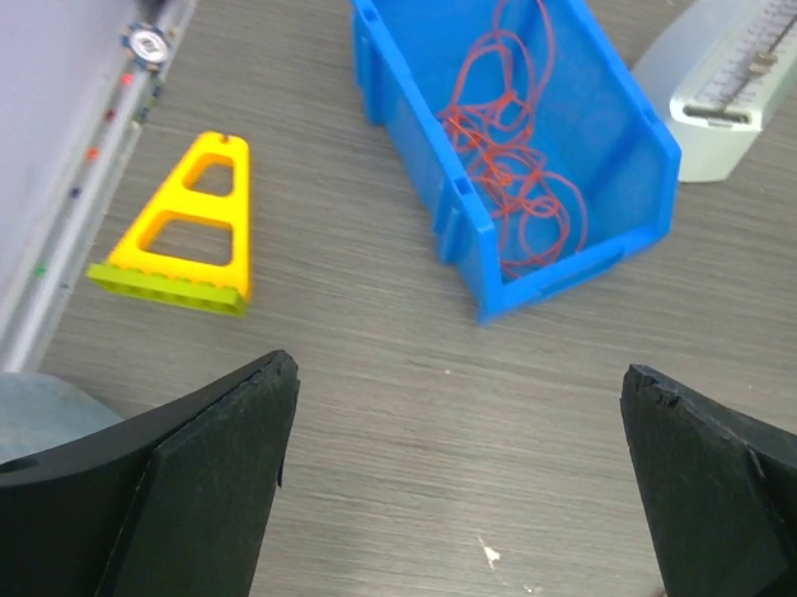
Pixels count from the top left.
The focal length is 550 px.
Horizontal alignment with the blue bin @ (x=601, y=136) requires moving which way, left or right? The answer is right.
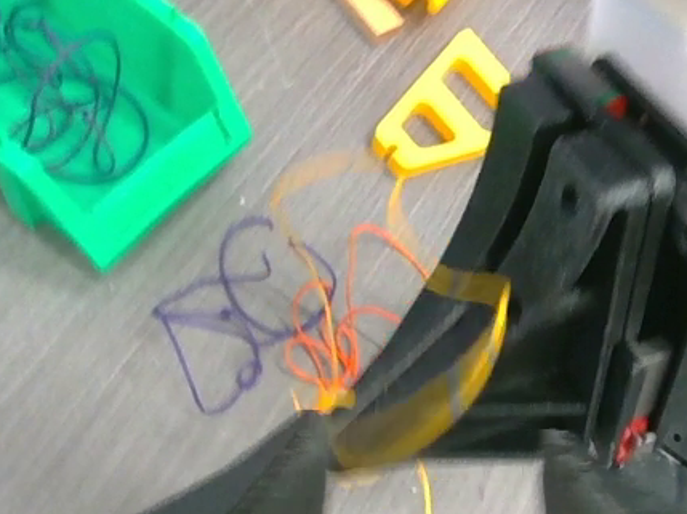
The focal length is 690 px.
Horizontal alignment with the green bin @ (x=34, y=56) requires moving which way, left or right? The answer is left.
